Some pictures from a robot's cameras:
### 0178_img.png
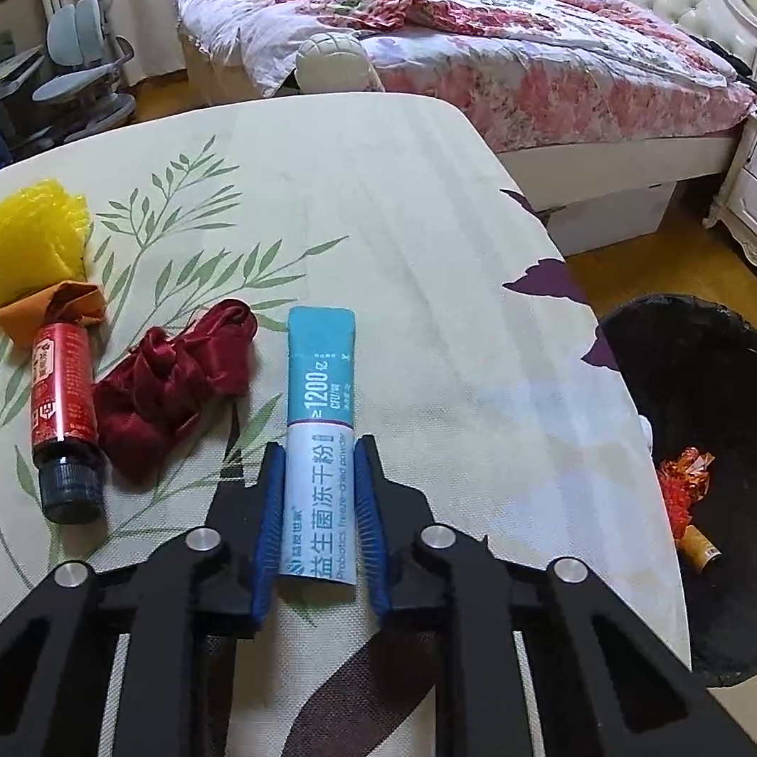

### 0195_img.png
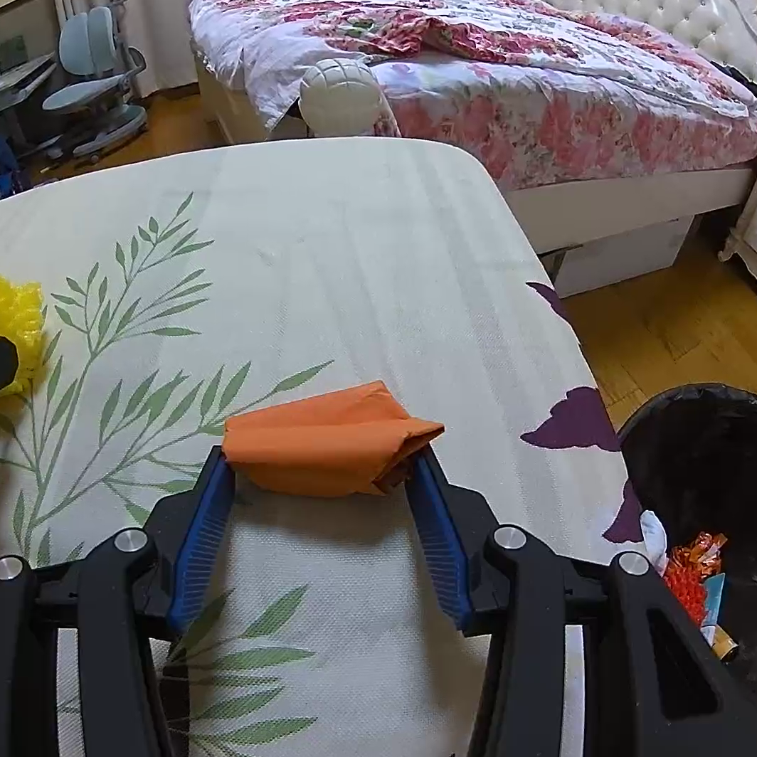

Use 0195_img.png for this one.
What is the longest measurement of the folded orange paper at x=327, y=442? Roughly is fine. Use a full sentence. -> Judging from the image, the folded orange paper at x=327, y=442 is about 5 cm long.
